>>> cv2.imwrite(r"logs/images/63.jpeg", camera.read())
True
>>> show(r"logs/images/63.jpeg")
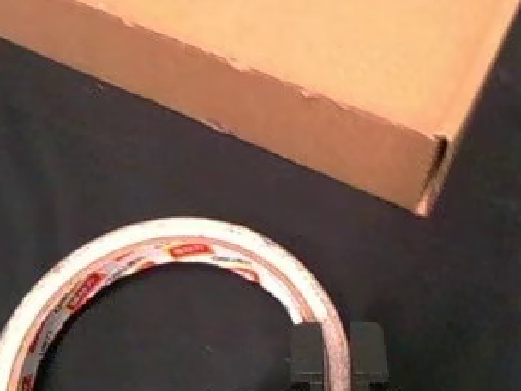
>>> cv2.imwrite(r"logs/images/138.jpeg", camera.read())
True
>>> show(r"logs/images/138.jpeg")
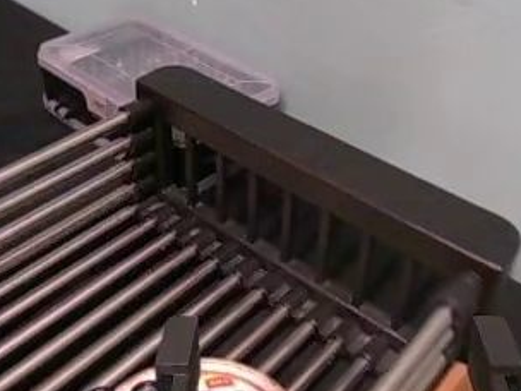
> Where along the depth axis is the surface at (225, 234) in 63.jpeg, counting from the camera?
7.9 inches.
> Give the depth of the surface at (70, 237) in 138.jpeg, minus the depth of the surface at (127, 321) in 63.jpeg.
6.9 inches.
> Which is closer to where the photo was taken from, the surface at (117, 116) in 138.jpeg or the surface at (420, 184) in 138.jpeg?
The surface at (420, 184) in 138.jpeg.
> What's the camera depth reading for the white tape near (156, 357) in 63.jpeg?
7.8 inches.
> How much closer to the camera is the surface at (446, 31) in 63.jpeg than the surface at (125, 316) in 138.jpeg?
3.0 inches.
